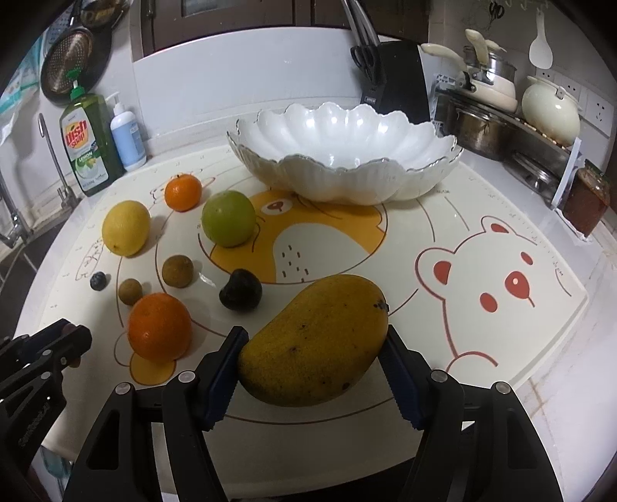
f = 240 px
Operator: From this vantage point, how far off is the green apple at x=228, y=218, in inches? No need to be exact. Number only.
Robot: 7
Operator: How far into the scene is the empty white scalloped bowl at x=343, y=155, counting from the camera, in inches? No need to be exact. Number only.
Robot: 13
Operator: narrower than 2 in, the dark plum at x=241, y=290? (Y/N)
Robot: Y.
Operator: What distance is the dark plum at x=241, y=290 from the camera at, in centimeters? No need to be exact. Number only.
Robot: 15
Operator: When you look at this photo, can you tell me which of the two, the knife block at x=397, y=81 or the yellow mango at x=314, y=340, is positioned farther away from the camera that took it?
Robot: knife block
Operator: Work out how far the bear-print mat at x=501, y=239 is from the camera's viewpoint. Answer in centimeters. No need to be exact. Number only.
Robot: 21
